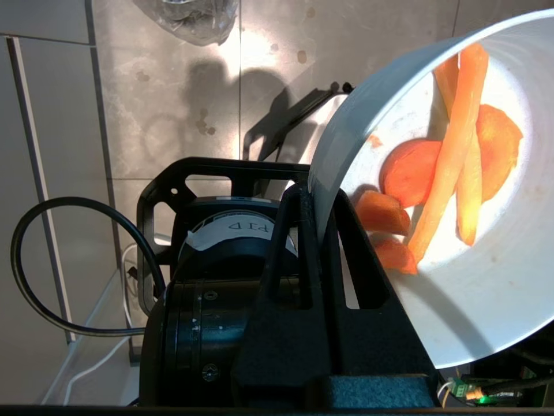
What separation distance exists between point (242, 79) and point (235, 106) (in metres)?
0.07

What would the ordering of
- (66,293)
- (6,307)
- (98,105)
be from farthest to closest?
(98,105) → (66,293) → (6,307)

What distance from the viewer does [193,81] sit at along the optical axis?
3.337ft

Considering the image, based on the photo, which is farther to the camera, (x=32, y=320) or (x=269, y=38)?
(x=269, y=38)

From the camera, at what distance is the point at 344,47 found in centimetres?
102.9

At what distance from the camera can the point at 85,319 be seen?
843mm

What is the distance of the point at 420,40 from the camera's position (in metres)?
1.04

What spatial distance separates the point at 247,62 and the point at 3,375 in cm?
85.3

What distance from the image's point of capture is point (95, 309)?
0.90 meters

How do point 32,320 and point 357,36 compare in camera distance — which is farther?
point 357,36

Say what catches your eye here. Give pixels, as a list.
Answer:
- dish [546, 278]

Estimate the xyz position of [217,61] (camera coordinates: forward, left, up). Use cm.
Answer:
(100.7, 15.9, 38.9)

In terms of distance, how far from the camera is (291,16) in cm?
98.9

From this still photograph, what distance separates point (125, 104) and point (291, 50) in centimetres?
46.7

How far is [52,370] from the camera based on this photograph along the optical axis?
27.02 inches

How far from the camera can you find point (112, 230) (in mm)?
1060

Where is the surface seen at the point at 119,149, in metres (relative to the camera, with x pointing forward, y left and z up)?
(1.048, 0.438, 0.162)

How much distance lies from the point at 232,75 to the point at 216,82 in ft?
0.15
